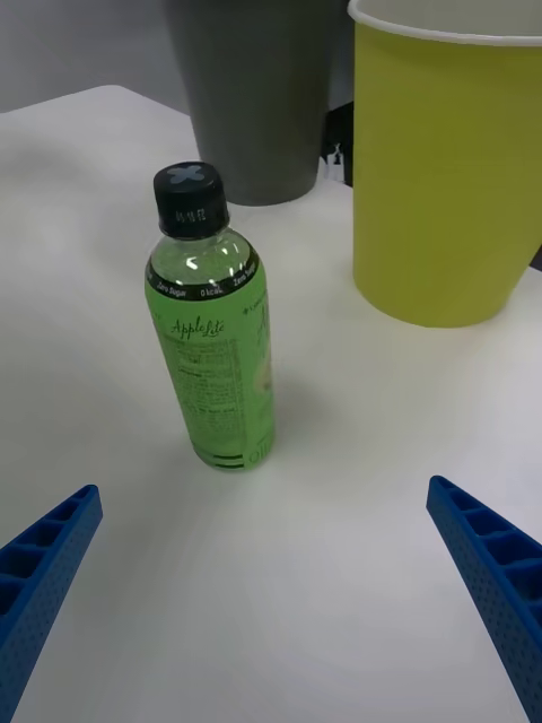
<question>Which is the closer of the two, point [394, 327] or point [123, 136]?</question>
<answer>Point [394, 327]</answer>
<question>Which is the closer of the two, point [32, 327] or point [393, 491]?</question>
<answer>Point [393, 491]</answer>
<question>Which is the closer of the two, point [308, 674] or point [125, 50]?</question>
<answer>Point [308, 674]</answer>
